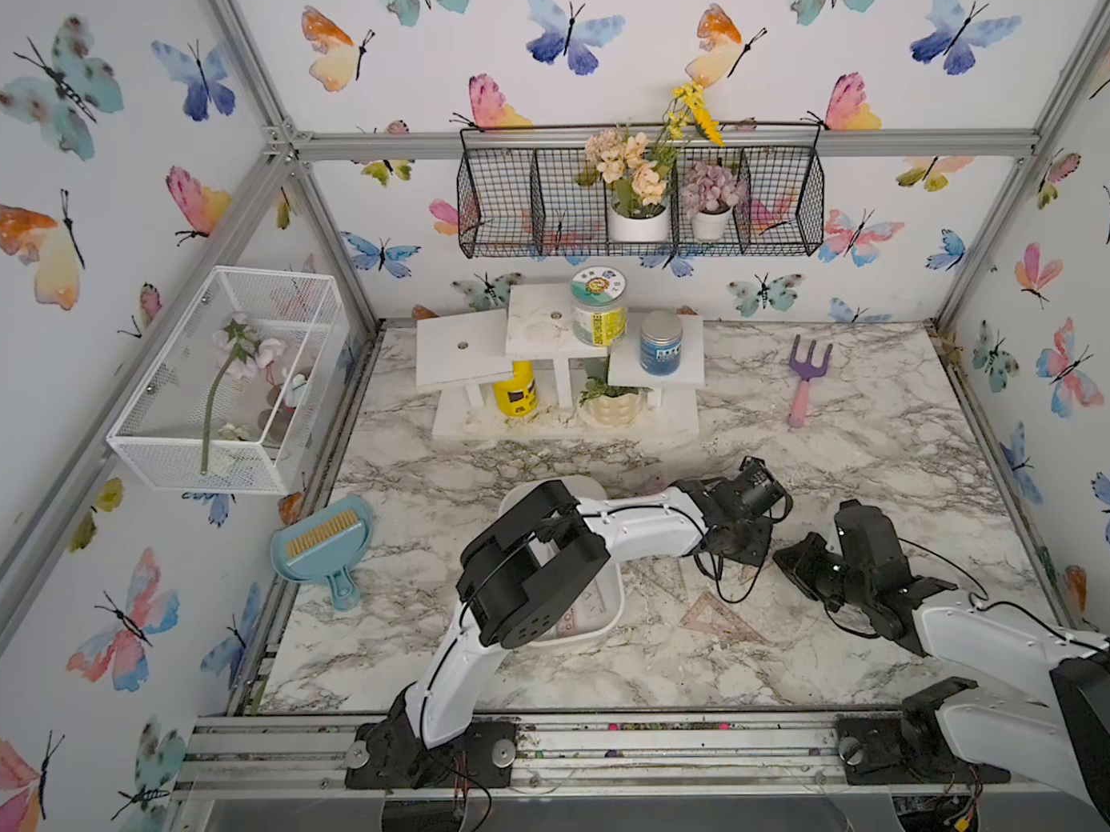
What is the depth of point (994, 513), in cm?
97.1
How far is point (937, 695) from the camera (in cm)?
66.7
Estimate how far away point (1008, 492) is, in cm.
103.5
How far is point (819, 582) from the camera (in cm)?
79.5
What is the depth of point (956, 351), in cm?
124.3
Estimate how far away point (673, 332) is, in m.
0.894
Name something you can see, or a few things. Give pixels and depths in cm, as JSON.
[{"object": "white stepped display stand", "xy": [518, 368], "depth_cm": 97.9}, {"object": "yellow bottle", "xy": [517, 396], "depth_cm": 101.6}, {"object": "clear triangle ruler", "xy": [668, 572], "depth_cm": 90.8}, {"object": "pink small triangle ruler", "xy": [741, 629], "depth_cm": 85.6}, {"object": "purple garden fork", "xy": [807, 370], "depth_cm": 116.4}, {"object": "blue can", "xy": [661, 331], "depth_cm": 89.8}]
